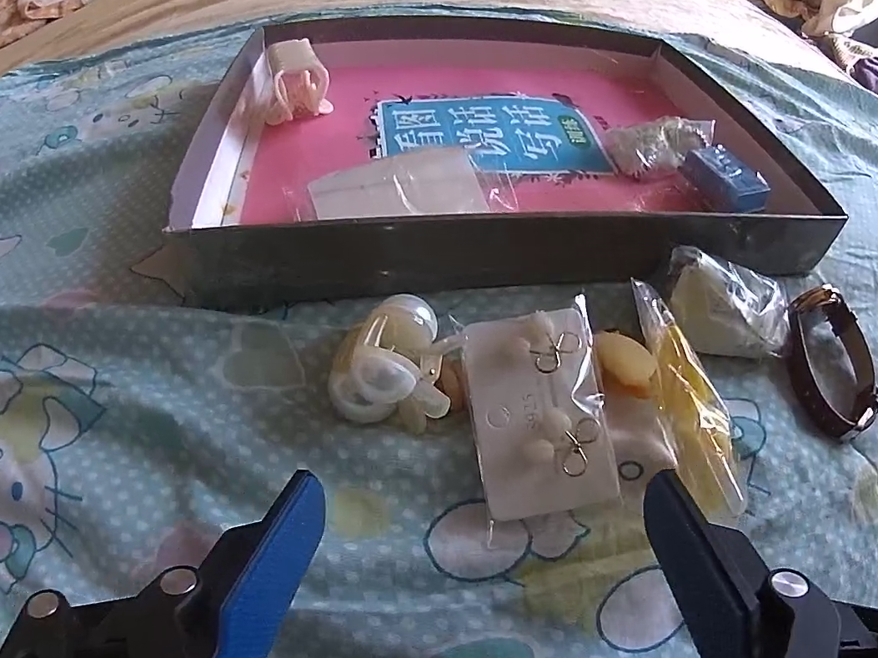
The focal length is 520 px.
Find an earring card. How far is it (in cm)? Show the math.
Position in the image: (539, 415)
Edge pixels: (508, 318), (560, 513)
Apparent size = sqrt((560 - 508)^2 + (513 - 318)^2) = 202 px
Physical size: about 6.3 cm
Depth = focal length * physical size / apparent size = 520 * 6.3 / 202 = 16.2 cm
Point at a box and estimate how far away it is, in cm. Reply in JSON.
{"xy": [508, 253], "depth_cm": 18.1}
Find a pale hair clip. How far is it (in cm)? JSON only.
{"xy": [383, 369], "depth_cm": 14.0}
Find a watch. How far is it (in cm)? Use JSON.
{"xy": [837, 362], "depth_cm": 21.1}
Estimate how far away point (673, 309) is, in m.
0.184
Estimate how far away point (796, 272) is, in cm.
23.4
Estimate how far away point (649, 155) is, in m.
0.248
